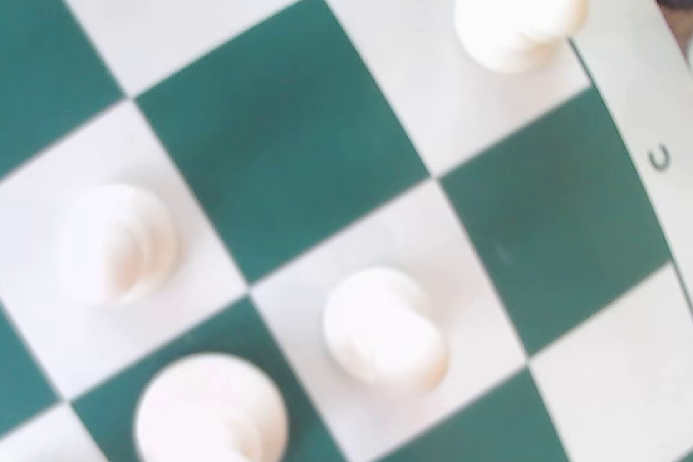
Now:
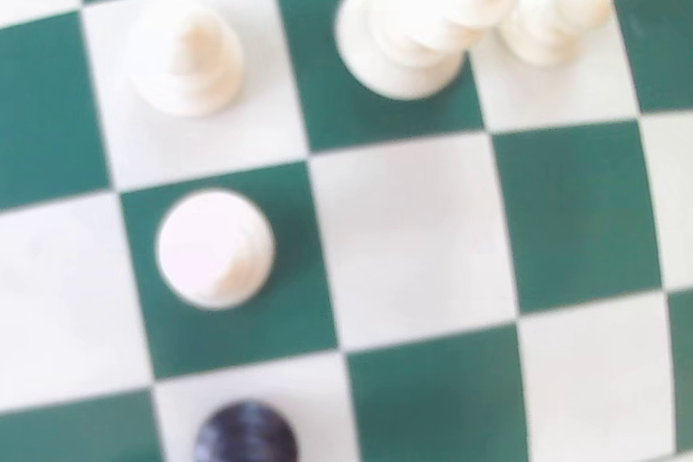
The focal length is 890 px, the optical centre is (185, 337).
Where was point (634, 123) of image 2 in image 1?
[525, 371]
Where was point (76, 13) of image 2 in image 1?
out of view
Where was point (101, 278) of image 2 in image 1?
out of view
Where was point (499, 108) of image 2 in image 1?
[360, 435]
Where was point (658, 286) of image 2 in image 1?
out of view
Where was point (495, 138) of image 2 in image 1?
out of view
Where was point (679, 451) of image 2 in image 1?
out of view
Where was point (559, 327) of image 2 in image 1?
out of view
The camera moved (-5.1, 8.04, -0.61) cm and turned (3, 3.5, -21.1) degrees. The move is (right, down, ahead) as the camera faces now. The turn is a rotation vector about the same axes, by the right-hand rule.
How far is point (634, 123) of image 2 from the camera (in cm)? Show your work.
Same point in image 1: (525, 371)
Lens distortion: too large to triangulate
Estimated depth ≈ 16.2 cm
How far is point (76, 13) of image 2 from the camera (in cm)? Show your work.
Same point in image 1: out of view, so can't triangulate
Estimated depth ≈ 16.3 cm
